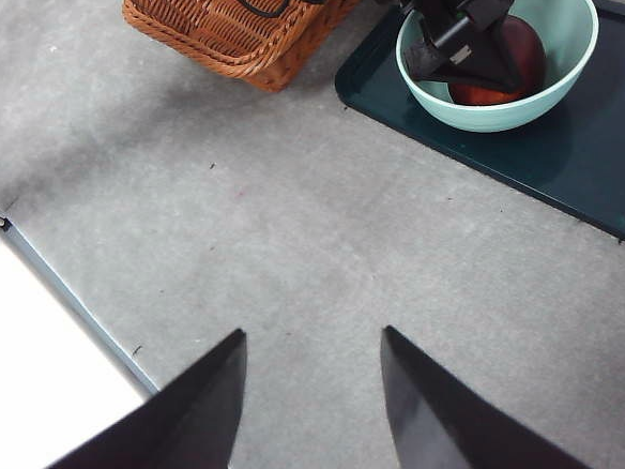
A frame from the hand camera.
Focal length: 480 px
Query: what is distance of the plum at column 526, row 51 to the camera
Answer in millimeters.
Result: 297 millimeters
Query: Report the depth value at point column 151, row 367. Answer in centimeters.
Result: 34.7 centimeters
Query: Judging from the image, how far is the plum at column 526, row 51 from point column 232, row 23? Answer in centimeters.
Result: 28.5 centimeters
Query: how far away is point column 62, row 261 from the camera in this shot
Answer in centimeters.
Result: 41.3 centimeters
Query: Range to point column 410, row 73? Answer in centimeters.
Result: 31.6 centimeters
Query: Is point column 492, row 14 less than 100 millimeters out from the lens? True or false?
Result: false
